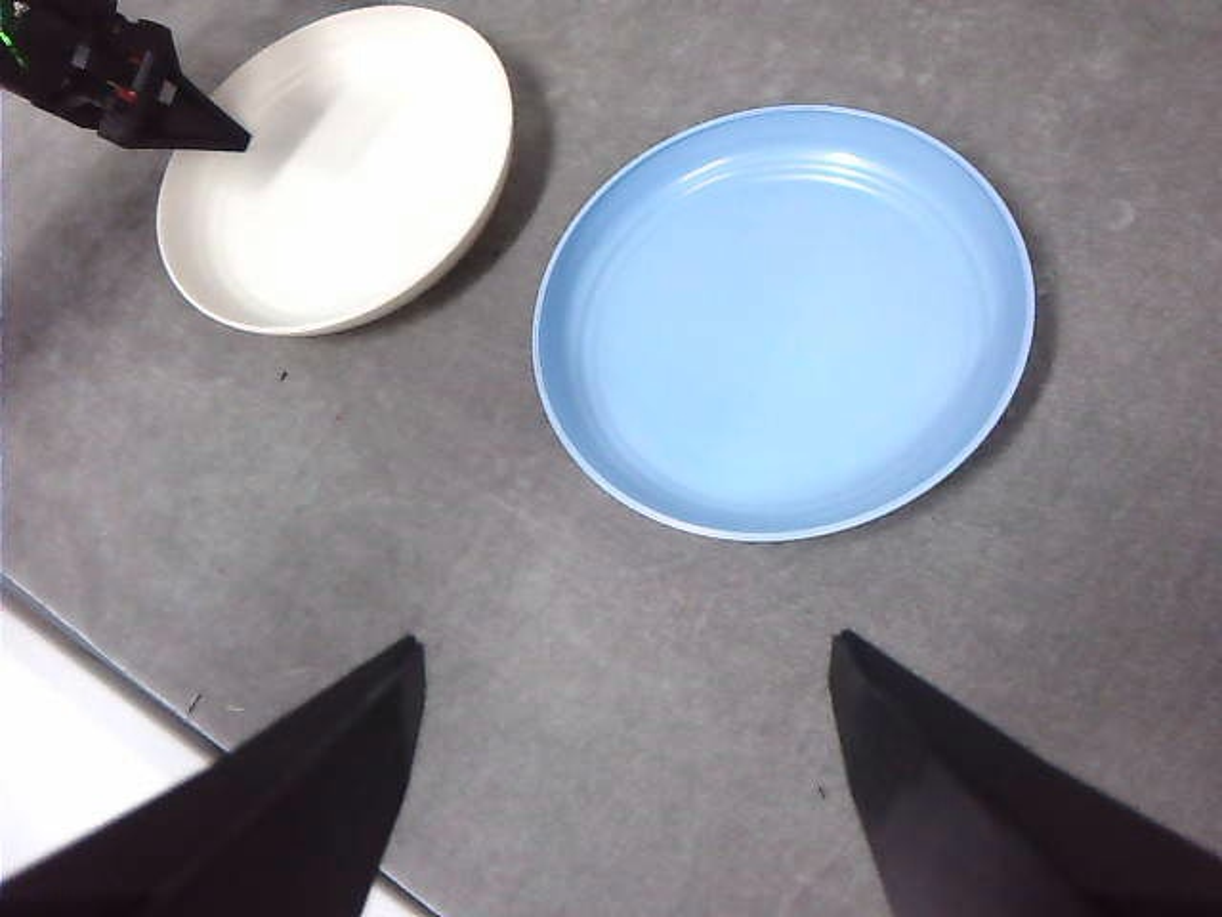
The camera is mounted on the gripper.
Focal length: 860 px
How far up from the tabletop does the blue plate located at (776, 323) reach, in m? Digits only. 0.023
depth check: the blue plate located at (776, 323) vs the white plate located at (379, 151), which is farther white plate
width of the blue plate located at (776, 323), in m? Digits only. 0.198
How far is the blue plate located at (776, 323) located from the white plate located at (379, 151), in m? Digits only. 0.243
